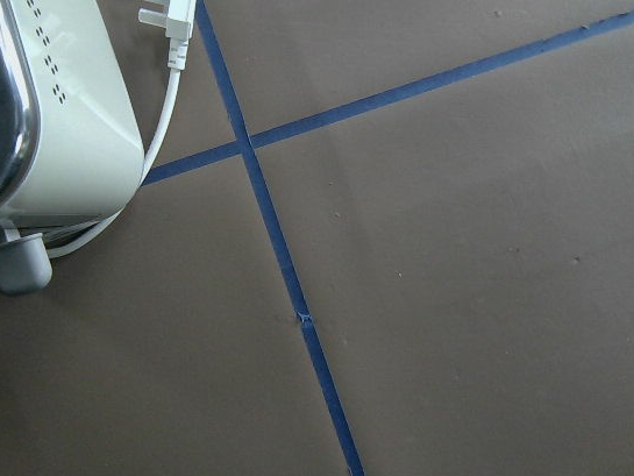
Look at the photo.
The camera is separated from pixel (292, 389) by 39.7 centimetres.
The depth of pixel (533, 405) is 40.4 centimetres.
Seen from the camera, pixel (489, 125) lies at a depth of 39.4 centimetres.
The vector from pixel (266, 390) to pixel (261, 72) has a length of 23.0 centimetres.
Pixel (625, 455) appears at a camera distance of 40.7 centimetres.
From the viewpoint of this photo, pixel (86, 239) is 38.1 centimetres away.
